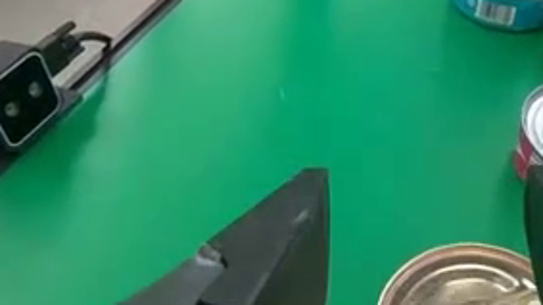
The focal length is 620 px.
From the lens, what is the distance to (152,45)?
17.79 inches

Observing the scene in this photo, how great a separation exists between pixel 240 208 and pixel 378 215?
0.074 meters

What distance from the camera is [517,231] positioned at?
32.3 centimetres

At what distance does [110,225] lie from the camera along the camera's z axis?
1.130 ft

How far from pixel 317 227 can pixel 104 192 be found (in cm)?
28.0

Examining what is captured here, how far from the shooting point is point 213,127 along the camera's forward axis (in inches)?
15.39

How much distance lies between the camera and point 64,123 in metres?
0.399

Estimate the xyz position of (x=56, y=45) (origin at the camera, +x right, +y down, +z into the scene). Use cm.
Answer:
(-12.7, -6.5, 39.1)

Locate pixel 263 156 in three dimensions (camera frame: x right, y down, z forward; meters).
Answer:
(-0.003, 0.002, 0.372)

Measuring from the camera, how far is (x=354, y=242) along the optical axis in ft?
1.069

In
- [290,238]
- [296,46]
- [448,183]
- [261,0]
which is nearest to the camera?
[290,238]

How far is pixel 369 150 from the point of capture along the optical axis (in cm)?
36.9

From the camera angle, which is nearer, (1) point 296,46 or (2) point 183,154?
(2) point 183,154

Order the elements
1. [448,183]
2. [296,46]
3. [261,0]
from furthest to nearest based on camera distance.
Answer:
[261,0] → [296,46] → [448,183]

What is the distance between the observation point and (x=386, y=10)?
1.546ft

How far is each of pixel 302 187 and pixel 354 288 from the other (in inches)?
8.68

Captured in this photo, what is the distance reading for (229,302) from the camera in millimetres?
65

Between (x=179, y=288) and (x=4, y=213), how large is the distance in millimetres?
313

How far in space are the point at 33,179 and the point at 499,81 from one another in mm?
293

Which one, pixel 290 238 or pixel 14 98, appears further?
pixel 14 98

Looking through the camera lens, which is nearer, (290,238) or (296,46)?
(290,238)

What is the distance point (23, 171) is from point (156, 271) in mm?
108

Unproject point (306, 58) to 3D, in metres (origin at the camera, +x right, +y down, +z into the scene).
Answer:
(0.025, -0.066, 0.434)
